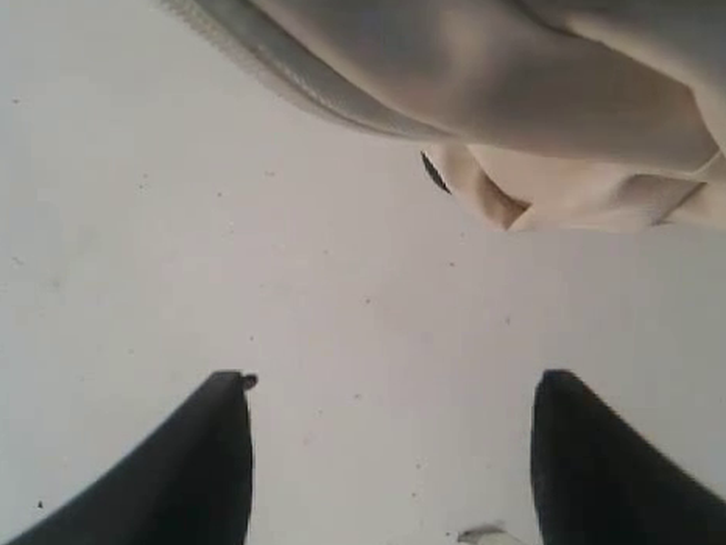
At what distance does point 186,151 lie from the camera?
10.73 inches

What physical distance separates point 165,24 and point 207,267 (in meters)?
0.09

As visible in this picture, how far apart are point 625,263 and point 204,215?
14.3 centimetres

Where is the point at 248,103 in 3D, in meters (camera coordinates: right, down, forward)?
(-0.040, -0.059, 0.267)

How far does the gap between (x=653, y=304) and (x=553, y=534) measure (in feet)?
0.49

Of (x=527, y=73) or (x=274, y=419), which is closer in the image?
(x=527, y=73)

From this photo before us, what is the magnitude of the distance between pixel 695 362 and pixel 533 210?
7.1cm

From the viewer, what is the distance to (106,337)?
0.920 feet

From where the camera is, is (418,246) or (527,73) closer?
(527,73)

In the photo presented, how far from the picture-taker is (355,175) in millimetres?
259

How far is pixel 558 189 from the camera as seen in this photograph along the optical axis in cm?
21.5

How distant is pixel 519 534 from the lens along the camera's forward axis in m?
0.25

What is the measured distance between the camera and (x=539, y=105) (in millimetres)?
159

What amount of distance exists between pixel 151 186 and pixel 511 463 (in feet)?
0.51

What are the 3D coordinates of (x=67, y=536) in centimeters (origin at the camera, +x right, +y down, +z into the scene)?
(-2.8, 2.5, 7.7)

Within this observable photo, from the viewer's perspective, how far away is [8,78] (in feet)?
0.94

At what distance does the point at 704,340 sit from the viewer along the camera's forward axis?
0.776 ft

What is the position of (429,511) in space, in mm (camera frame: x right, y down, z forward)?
(22, 78, 258)

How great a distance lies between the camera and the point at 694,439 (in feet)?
0.78

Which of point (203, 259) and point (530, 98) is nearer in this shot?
point (530, 98)

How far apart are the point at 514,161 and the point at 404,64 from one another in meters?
0.09
